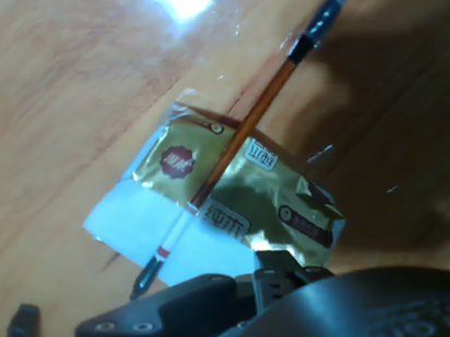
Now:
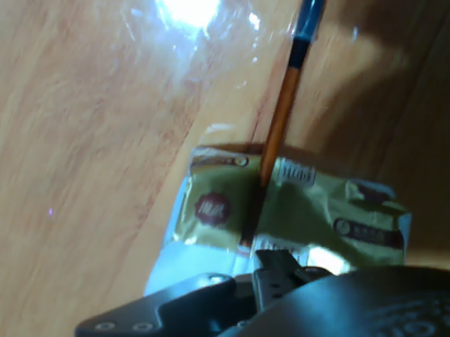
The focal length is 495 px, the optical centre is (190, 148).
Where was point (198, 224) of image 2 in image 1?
[159, 171]
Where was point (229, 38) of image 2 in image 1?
[241, 14]
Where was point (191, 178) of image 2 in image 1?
[168, 127]
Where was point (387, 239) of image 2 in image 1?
[320, 236]
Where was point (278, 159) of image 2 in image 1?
[248, 138]
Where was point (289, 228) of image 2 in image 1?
[239, 201]
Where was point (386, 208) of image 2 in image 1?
[328, 209]
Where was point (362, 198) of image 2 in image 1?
[310, 195]
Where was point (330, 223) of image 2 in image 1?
[276, 207]
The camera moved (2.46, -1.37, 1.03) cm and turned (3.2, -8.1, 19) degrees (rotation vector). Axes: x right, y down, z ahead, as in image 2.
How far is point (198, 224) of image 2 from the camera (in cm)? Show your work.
Same point in image 1: (159, 171)
Lens distortion: small
Without the rotation = (159, 171) rotated by (-3.2, 8.1, -19) degrees = (242, 196)
Parallax in x = 242 - 198 = 44 px
Pixels from centre = 242 - 190 = 52 px
Depth = (focal length × move right - pixels from centre × move ahead) / parallax = (495 × 2.46 - 52 × 1.03) / 44 = (1217.7 - 53.56) / 44 = 1164.14 / 44 = 26.5 cm
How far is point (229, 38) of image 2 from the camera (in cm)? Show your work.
Same point in image 1: (241, 14)
Lens distortion: small
Without the rotation = (241, 14) rotated by (-3.2, 8.1, -19) degrees = (268, 20)
Parallax in x = 268 - 229 = 39 px
Pixels from centre = 268 - 190 = 78 px
Depth = (focal length × move right - pixels from centre × move ahead) / parallax = (495 × 2.46 - 78 × 1.03) / 39 = (1217.7 - 80.34) / 39 = 1137.36 / 39 = 29.2 cm
